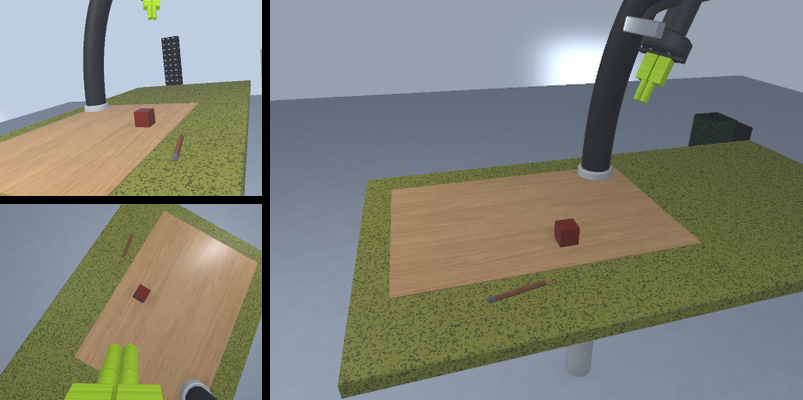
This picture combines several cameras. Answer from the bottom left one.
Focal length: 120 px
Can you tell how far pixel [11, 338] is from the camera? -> Around 100.4 centimeters
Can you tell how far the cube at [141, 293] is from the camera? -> Around 34.8 centimeters
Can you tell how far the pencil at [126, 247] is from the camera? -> Around 40.1 centimeters
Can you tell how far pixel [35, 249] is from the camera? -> Around 114.1 centimeters
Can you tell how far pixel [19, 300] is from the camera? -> Around 105.7 centimeters
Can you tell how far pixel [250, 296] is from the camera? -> Around 41.9 centimeters
